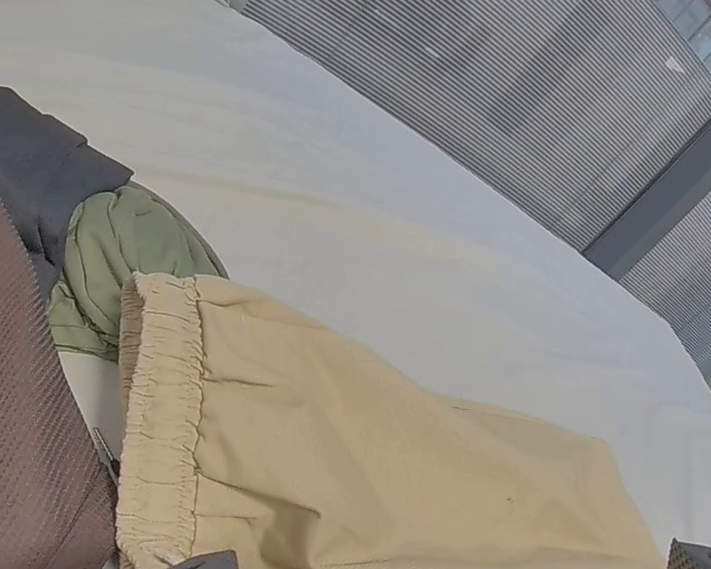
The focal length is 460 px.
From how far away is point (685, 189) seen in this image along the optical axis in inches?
46.29

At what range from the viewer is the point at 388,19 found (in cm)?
109.8

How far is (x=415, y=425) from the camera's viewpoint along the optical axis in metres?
0.265

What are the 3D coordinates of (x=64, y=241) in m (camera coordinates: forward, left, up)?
(0.223, 0.149, 0.024)

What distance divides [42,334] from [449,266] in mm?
453

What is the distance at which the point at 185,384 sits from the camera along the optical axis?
0.615 feet

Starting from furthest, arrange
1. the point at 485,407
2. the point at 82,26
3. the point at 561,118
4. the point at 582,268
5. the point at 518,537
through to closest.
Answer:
the point at 561,118 > the point at 582,268 > the point at 82,26 > the point at 485,407 > the point at 518,537

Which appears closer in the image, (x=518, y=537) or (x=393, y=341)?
(x=518, y=537)

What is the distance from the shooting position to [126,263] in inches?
9.32

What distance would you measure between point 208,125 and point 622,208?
53.67 inches

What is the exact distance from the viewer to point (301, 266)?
0.385 metres

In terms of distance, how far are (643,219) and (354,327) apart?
1.314m

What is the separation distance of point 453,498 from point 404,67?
1.157 meters

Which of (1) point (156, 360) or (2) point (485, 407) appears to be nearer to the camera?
(1) point (156, 360)

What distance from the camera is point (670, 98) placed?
114.6 centimetres

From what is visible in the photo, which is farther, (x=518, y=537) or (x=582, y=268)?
(x=582, y=268)

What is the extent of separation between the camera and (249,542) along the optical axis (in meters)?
0.172

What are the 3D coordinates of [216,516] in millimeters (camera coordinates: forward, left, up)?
(171, 58, -91)

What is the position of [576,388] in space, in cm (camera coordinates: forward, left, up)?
(52.2, -27.3, -12.8)

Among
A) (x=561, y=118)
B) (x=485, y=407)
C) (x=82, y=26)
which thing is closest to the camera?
(x=485, y=407)

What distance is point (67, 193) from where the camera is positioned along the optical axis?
23.3 centimetres

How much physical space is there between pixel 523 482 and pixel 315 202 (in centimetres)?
33.3

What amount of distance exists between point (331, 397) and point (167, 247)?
125 millimetres
